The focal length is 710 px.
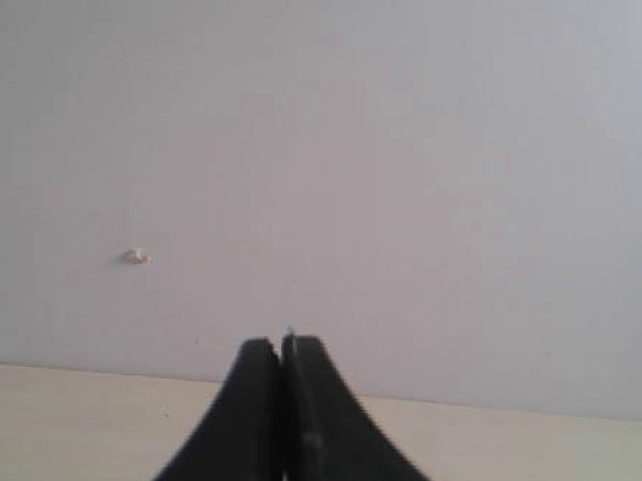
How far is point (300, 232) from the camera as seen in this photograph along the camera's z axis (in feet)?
2.40

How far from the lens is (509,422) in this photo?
0.89 m

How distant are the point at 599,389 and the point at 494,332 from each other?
194 mm

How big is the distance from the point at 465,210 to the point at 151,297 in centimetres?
34.8

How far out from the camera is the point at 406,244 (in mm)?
779

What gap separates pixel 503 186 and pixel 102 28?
450 millimetres

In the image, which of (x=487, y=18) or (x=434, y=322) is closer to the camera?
(x=487, y=18)

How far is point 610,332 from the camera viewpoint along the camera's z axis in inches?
36.44

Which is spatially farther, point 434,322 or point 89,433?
point 434,322

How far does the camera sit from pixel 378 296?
2.596 feet

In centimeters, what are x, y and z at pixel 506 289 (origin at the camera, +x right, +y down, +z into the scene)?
(21.3, 5.5, 84.7)

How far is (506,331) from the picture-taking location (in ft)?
2.85

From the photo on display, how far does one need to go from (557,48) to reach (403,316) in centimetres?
32.7

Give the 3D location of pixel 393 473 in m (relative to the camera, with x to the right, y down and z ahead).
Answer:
(0.008, 0.025, 0.078)

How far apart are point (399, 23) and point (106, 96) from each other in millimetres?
285

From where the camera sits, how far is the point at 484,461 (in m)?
0.77

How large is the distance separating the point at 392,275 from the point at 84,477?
0.38 meters

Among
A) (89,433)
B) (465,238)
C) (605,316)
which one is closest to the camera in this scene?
(89,433)

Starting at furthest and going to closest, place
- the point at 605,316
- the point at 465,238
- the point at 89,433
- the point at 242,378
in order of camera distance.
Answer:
the point at 605,316 > the point at 465,238 > the point at 89,433 > the point at 242,378

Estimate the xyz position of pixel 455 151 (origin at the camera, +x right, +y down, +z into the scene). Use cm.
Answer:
(14.1, -9.4, 75.6)

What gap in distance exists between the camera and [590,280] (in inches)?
34.74

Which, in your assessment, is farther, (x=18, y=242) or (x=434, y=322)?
(x=434, y=322)

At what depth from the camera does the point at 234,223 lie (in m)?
0.70
